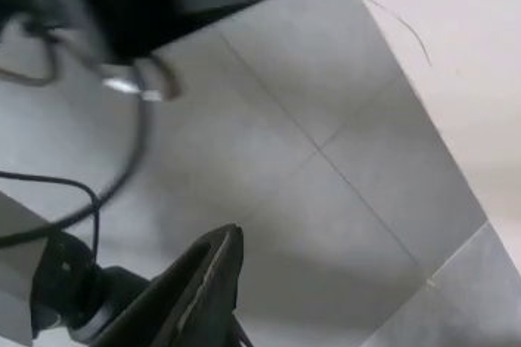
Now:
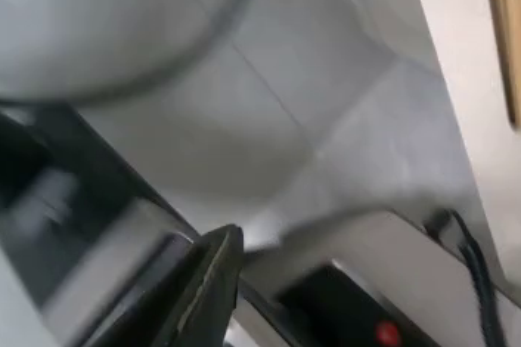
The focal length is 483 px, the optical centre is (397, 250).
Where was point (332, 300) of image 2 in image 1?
out of view
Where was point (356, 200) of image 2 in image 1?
out of view
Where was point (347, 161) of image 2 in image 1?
[457, 310]
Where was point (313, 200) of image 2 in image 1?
[418, 344]
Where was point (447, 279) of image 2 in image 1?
out of view
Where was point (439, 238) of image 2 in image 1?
out of view
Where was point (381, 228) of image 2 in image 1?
out of view
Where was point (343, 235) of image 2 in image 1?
out of view
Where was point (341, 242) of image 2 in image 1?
out of view
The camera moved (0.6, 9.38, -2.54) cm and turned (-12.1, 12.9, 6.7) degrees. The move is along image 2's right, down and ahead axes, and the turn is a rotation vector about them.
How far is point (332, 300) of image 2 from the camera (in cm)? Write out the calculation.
Same point in image 1: out of view, so can't triangulate
Estimated depth ≈ 74.3 cm
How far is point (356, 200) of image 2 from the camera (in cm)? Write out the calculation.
Same point in image 1: out of view, so can't triangulate
Estimated depth ≈ 95.9 cm
